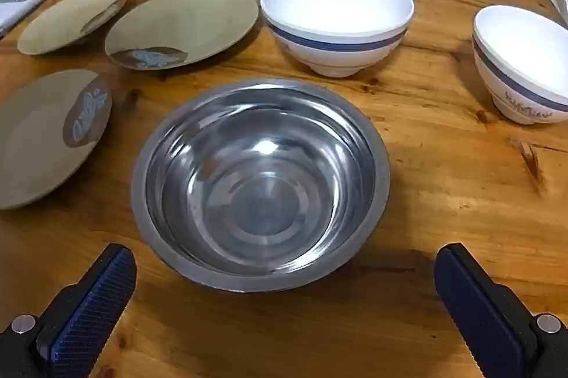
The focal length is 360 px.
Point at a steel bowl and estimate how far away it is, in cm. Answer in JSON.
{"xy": [262, 185], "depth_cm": 20.8}
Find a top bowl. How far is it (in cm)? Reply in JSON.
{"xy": [524, 48], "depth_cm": 23.7}
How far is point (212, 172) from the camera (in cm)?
20.8
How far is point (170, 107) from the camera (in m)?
0.265
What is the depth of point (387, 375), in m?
0.138
